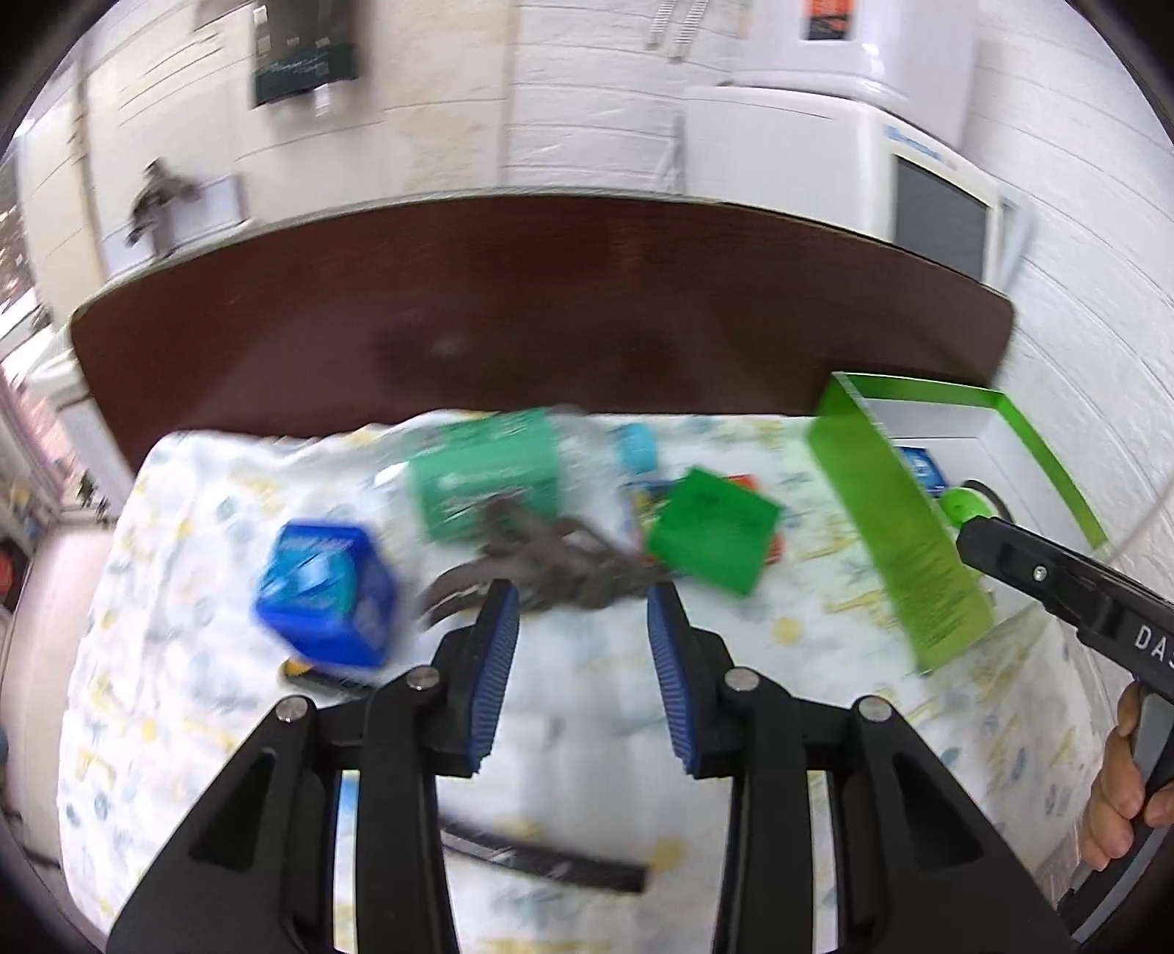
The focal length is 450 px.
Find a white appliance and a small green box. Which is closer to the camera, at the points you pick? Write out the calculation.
White appliance: at (845, 164), depth ≈ 24.6 cm
Small green box: at (715, 528), depth ≈ 21.5 cm
Compare the depths: 21.5 < 24.6
Closer to the camera: small green box
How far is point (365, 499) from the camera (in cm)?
26.2
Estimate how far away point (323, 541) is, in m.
0.18
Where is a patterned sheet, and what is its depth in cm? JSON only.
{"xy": [609, 763], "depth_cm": 16.9}
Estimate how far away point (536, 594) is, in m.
0.22
